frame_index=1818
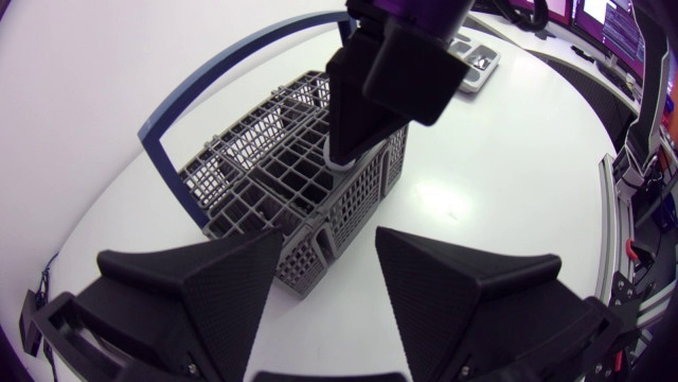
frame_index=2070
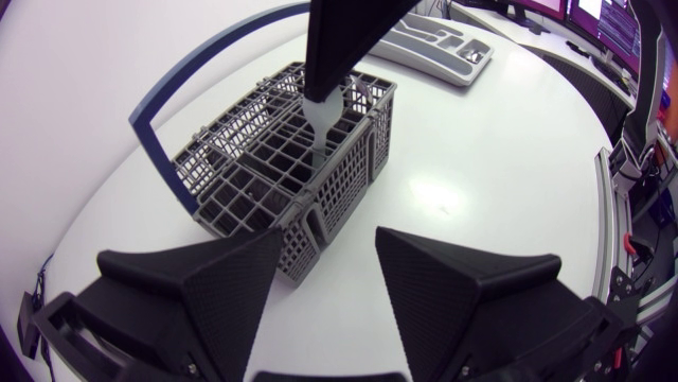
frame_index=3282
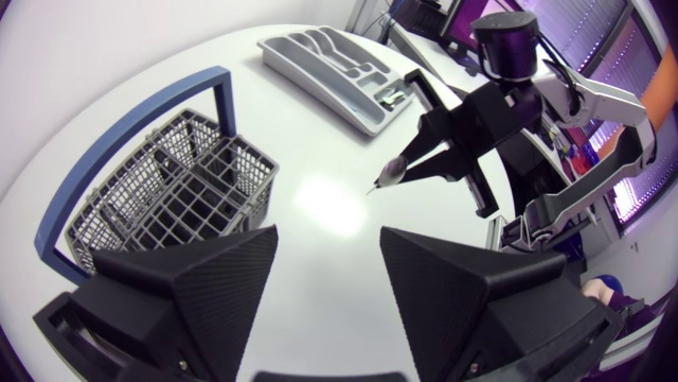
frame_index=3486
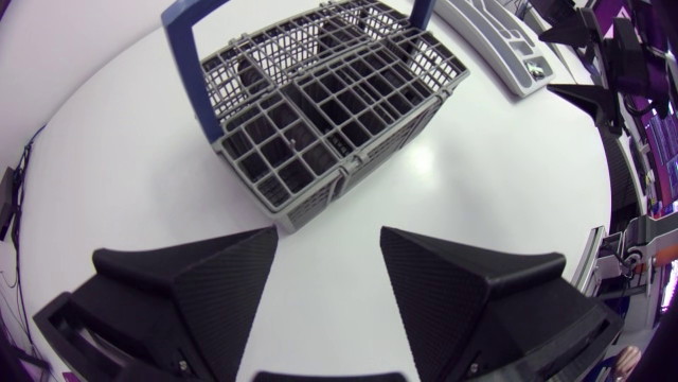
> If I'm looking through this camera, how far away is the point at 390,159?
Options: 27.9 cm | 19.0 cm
27.9 cm
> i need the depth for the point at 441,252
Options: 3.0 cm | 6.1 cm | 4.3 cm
6.1 cm
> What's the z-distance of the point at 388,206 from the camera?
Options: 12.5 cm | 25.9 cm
25.9 cm
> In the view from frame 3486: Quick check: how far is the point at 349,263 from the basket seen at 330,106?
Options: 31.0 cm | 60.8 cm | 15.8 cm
15.8 cm
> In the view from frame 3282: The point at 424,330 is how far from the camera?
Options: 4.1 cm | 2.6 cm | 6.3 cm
6.3 cm
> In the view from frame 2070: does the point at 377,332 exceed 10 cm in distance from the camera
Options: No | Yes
Yes
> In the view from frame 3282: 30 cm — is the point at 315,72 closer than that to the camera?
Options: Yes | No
No
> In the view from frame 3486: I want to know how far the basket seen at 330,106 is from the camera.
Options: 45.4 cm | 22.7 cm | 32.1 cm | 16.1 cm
16.1 cm
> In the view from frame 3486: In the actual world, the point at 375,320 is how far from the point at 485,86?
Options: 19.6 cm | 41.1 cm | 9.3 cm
41.1 cm
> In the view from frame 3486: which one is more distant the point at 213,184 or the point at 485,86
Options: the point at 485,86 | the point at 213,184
the point at 485,86
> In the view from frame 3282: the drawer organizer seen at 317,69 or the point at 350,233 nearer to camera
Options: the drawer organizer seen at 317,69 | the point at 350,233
the point at 350,233
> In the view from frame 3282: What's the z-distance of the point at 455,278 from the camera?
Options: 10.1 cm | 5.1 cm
5.1 cm
